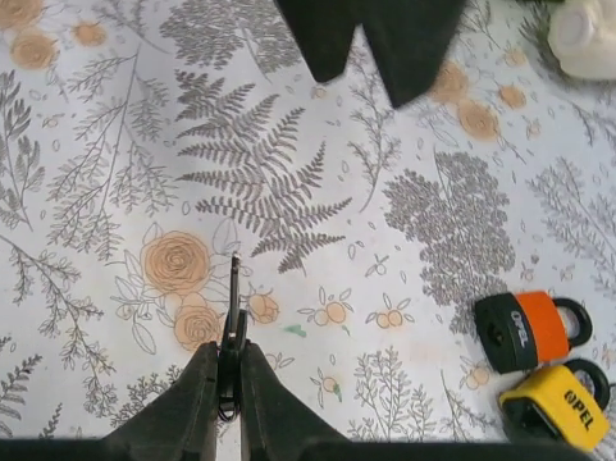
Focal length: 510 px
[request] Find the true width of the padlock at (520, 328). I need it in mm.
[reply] It measures about 41 mm.
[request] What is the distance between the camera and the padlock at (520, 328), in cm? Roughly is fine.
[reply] About 28 cm from the camera.
